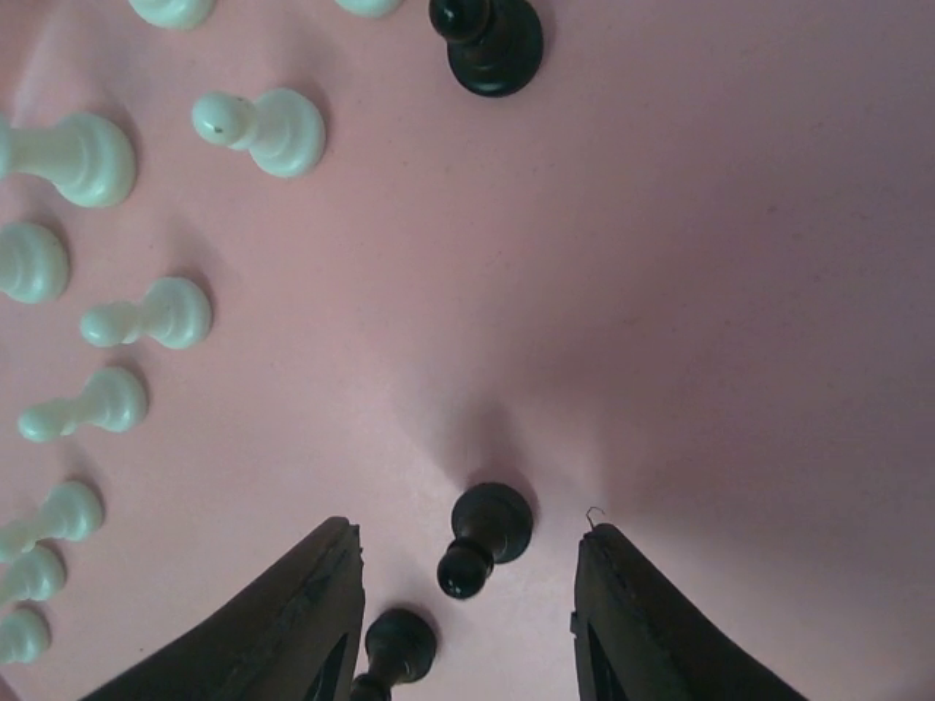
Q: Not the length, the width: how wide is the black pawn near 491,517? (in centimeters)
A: I'd estimate 1.3 cm.
